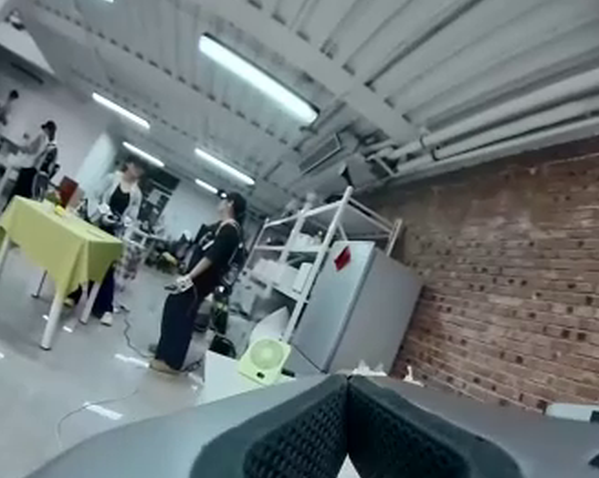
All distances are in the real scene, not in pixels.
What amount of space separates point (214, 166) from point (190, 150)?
64.4 cm

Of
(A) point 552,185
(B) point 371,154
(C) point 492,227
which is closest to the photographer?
(A) point 552,185

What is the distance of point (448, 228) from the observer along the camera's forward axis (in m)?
1.965

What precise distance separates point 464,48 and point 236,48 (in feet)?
7.206

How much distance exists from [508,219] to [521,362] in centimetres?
92.6

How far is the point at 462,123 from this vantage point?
5.491ft

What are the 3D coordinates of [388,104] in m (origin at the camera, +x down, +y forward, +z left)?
(-1.288, 2.380, -0.810)

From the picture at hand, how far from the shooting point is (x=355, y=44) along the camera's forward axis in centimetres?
192.9

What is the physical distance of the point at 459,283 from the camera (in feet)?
5.431

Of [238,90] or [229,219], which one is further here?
[238,90]

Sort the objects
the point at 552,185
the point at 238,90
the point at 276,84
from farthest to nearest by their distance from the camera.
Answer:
the point at 238,90 → the point at 276,84 → the point at 552,185

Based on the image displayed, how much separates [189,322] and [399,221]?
204.0 cm

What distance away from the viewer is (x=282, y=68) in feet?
8.463

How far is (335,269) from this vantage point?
194.8 cm

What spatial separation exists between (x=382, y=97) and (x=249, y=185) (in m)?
3.667

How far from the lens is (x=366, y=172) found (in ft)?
10.059

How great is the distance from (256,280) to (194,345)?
3.565ft

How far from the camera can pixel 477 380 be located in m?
1.226

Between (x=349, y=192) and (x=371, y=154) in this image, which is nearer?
(x=349, y=192)

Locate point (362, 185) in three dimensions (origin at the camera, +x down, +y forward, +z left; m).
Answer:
(-0.685, 3.373, -0.783)

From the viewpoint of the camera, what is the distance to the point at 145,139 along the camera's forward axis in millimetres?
5473

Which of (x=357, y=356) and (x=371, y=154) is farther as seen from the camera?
(x=371, y=154)

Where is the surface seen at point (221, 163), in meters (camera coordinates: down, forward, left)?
(-1.373, 4.965, 1.431)
